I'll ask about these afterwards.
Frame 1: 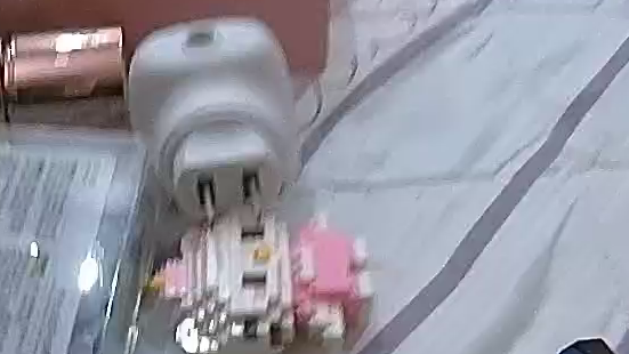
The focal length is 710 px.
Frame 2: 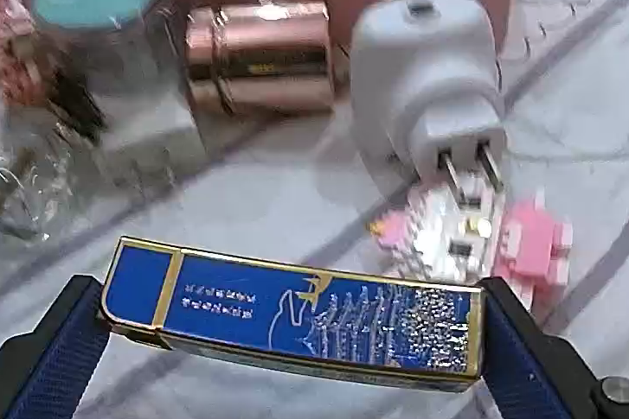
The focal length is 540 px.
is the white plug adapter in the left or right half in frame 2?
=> Right
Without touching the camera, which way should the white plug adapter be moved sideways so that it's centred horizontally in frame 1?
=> Right
